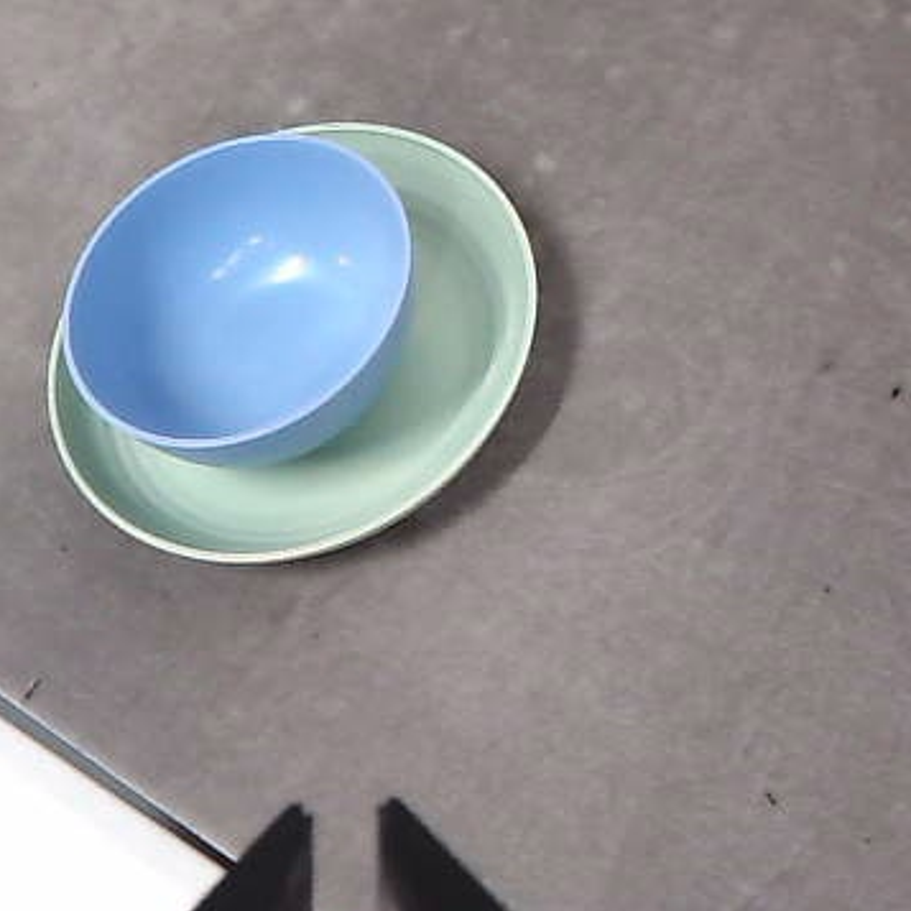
Operator: To move the blue bowl at (243, 287) off the picture by the shortest route, should it be slid right or left?
Robot: Left.
Operator: With the least rotation, the arm should get the green plate at (243, 516) off the edge of the image. Should the camera yaw left or right?
Robot: Right.
